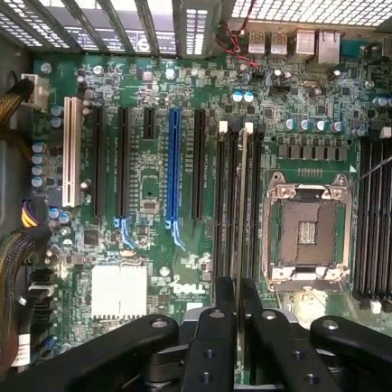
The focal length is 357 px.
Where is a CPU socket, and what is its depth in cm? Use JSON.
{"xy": [303, 225], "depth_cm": 30.4}
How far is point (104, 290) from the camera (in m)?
0.288
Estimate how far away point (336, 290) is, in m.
0.307
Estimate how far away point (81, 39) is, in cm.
25.8
